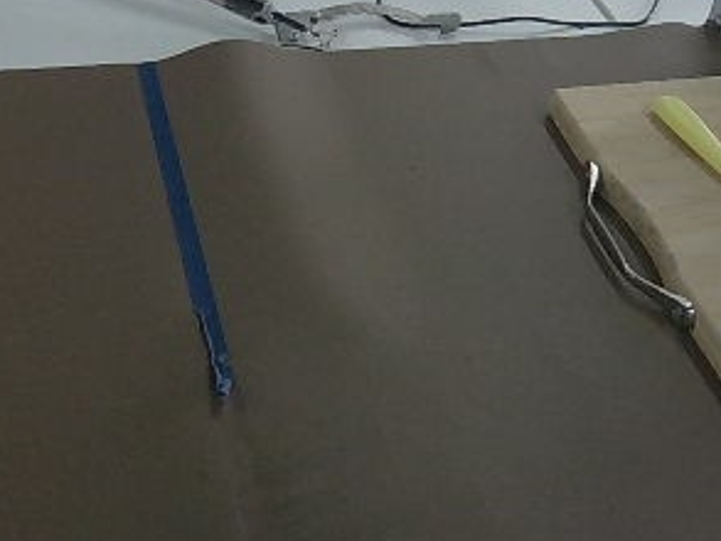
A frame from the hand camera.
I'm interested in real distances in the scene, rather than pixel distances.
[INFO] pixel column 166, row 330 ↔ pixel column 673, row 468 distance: 219 millimetres
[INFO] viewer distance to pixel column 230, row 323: 507 millimetres
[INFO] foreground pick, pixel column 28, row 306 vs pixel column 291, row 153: pixel column 28, row 306
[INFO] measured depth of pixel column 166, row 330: 500 millimetres
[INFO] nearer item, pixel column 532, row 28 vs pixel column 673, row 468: pixel column 673, row 468
